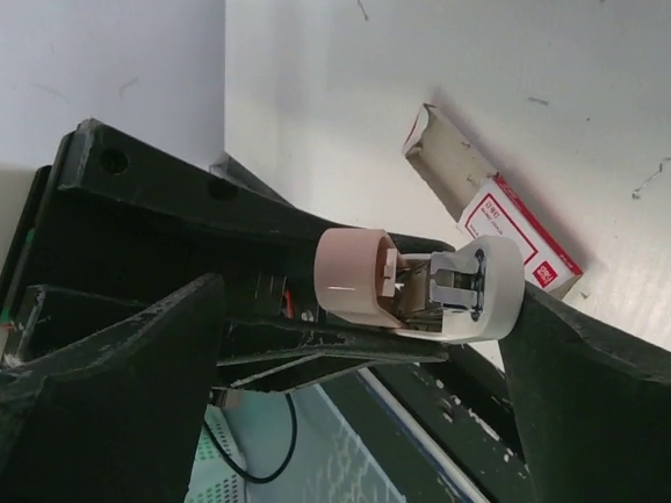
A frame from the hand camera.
Operator: how much distance between gripper fingers and the pink stapler at pixel 413,282
Measure in millimetres. Digits only.
Robot: 18
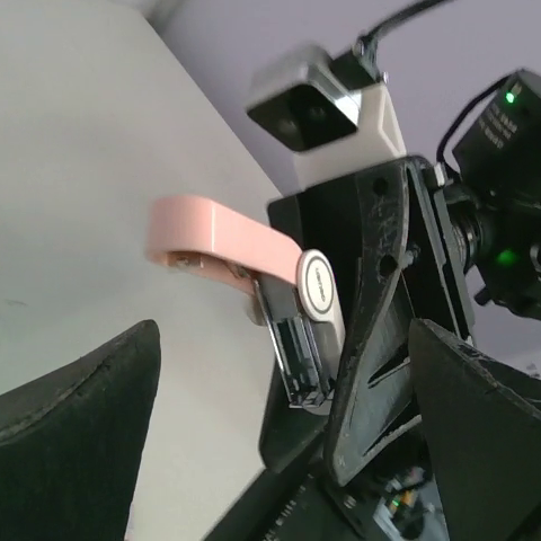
Operator: how much distance between gripper fingers and the metal magazine at pixel 301,363
Measure in millimetres. Digits only.
Robot: 36
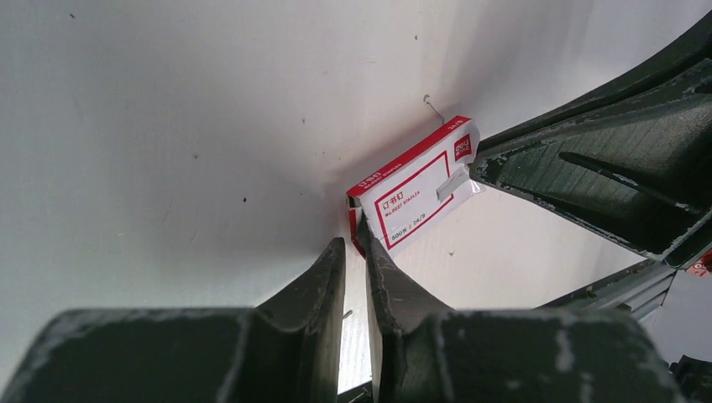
Operator: how much distance between gripper fingers and the bent loose staple at pixel 432,105
Measure in millimetres. Digits only.
Robot: 71
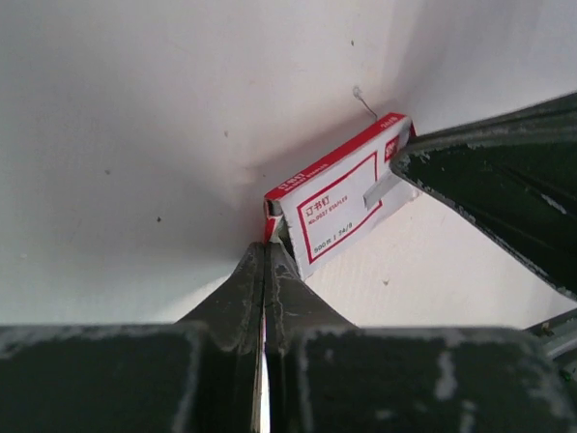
Operator: how much distance between gripper fingers and the box at pixel 340,206
Measure in millimetres. Digits only.
Robot: 34
